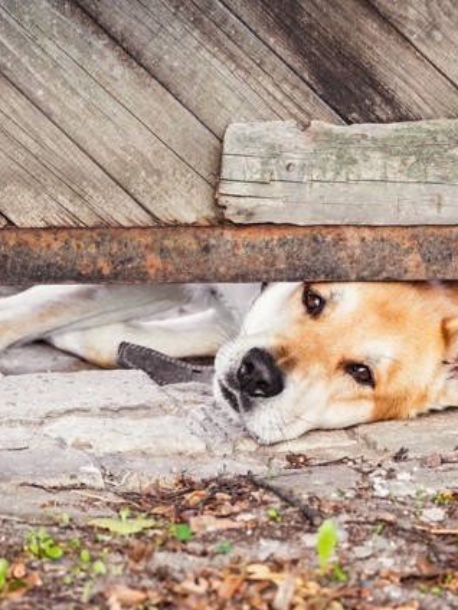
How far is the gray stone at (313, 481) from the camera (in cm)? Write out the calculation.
Edge pixels: (265, 479), (360, 478)
Physical size ≈ 30.6 cm
Size in pixels = √((360 − 265)² + (479 − 478)²) = 95 px
Focal length ≈ 1170 px
Distance = focal length × physical size / size in pixels = 1170 × 30.6 / 95 = 376.9 cm
